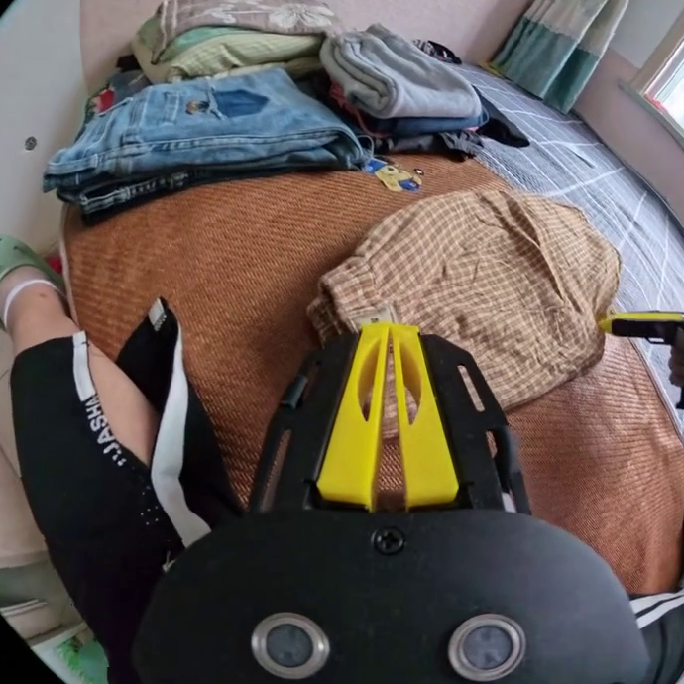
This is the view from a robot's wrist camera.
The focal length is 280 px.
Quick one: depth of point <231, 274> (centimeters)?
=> approx. 26.7 centimeters
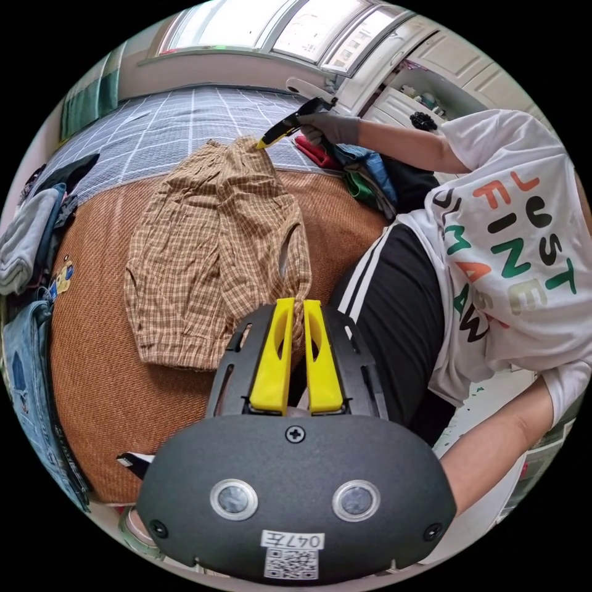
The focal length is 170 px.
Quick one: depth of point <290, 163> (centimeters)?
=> approx. 53.8 centimeters
